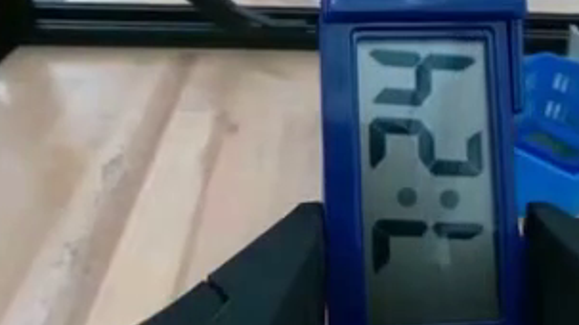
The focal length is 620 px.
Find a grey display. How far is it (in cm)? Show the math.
Position in the image: (423, 77)
Endpoints: (421, 40), (433, 324)
Size in the image = sqrt((433 - 421)^2 + (324 - 40)^2) = 284 px
True size: about 4.4 cm
Distance = focal length * true size / size in the image = 620 * 4.4 / 284 = 9.6 cm
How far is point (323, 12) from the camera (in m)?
0.096
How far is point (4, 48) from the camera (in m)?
0.604
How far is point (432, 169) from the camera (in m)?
0.096
